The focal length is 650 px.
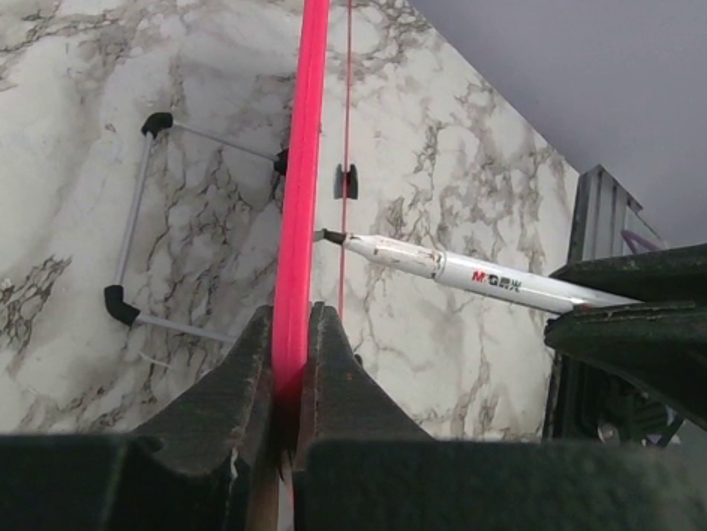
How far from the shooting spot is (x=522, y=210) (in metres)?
0.707

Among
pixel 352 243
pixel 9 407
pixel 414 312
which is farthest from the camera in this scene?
pixel 414 312

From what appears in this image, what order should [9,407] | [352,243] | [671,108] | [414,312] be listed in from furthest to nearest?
[671,108] > [414,312] > [9,407] > [352,243]

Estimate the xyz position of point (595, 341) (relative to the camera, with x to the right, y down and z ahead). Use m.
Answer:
(0.069, 0.022, 0.190)

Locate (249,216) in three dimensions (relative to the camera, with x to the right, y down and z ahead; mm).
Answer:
(-74, -35, 458)

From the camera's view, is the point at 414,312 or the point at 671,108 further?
the point at 671,108

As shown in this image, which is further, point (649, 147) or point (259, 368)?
point (649, 147)

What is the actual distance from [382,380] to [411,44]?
413 mm

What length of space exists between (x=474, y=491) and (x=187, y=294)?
38.1 cm

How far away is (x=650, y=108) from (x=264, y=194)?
1.803 feet

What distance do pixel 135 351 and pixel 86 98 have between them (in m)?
0.173

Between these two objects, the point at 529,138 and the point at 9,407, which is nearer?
the point at 9,407

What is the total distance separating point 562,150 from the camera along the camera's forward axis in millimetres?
865

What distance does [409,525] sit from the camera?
1.24 inches

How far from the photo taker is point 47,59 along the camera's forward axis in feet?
1.322

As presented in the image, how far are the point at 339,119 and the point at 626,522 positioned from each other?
559 mm

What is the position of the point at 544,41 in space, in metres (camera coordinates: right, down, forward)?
(0.229, -0.270, 0.777)

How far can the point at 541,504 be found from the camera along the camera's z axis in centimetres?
3.2

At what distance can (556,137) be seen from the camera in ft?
2.804

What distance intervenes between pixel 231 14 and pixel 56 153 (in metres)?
0.233

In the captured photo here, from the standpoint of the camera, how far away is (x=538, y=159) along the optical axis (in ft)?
2.584

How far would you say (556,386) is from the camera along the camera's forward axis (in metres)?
0.595

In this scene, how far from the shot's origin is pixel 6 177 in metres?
0.354
